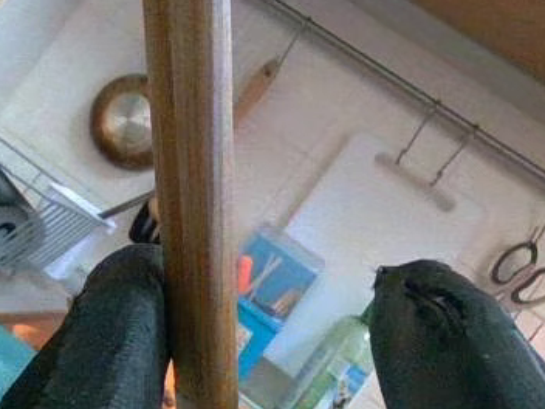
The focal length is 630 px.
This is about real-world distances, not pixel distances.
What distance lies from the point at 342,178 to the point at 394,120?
0.380ft

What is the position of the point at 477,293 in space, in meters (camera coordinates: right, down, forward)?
(0.026, 0.012, 0.083)

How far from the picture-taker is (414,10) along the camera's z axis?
0.949 m

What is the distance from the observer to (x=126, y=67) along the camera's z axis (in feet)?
3.181

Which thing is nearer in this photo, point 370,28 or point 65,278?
point 65,278

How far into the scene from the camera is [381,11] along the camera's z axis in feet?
3.113

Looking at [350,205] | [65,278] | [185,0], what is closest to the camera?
[185,0]

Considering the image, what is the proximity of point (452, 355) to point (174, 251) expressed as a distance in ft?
0.125

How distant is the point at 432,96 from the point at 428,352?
901mm

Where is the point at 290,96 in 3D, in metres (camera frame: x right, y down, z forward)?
(0.025, -0.158, 0.938)

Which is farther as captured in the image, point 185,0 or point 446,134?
point 446,134

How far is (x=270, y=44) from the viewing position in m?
0.944

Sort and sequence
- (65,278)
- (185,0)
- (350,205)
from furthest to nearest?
(350,205)
(65,278)
(185,0)

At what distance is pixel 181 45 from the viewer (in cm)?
7.4

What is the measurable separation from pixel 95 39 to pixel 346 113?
40.8cm

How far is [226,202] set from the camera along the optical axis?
82 mm

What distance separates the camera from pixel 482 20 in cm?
88.7

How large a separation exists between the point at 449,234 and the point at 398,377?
859 millimetres

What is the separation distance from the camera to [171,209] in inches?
3.27

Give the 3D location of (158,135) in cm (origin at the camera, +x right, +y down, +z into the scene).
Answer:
(-1.5, -0.9, 8.0)

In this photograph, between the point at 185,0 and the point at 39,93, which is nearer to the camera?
the point at 185,0

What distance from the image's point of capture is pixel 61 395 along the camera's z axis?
63 mm

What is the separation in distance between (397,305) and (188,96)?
0.042m
